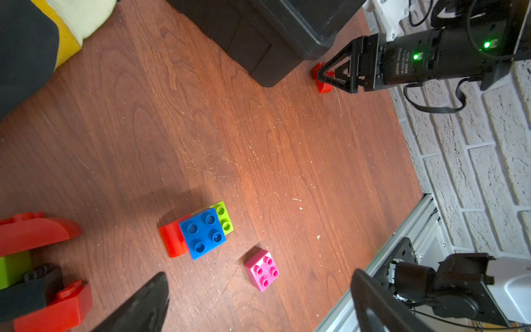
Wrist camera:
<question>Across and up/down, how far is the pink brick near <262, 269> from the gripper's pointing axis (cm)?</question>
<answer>right: 0.1 cm; down: 11.3 cm</answer>
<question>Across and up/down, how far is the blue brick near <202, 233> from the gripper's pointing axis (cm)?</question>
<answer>left: 5.1 cm; down: 3.1 cm</answer>
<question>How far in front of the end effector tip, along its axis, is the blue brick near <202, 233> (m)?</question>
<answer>0.059 m</answer>
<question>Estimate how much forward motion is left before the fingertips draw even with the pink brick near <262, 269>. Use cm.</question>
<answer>8.7 cm</answer>
